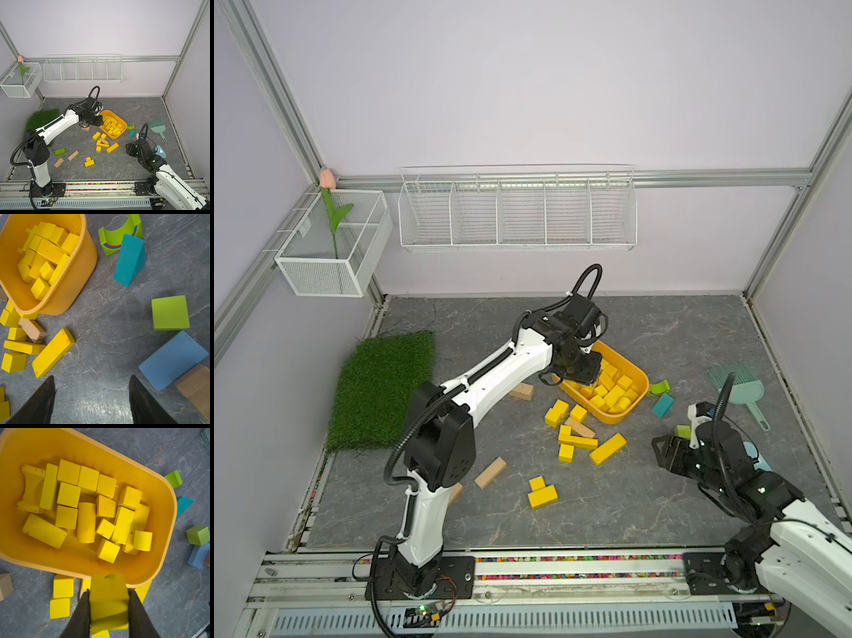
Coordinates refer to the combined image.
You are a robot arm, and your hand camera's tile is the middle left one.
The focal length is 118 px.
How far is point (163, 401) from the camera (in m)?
0.130
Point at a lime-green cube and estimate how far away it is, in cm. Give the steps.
Position in the image: (169, 313)
Edge pixels: (168, 297), (172, 330)
Apparent size = √((172 − 168)² + (330 − 297)²) = 33 px
True size ≈ 3.1 cm
Distance from the camera = focal length × true size / apparent size = 118 × 3.1 / 33 = 11.1 cm
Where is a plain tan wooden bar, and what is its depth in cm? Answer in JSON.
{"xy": [32, 330], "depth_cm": 23.3}
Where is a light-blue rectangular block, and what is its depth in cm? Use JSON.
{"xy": [173, 360], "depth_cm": 12.1}
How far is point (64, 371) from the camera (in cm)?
19.8
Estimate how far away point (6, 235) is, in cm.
24.8
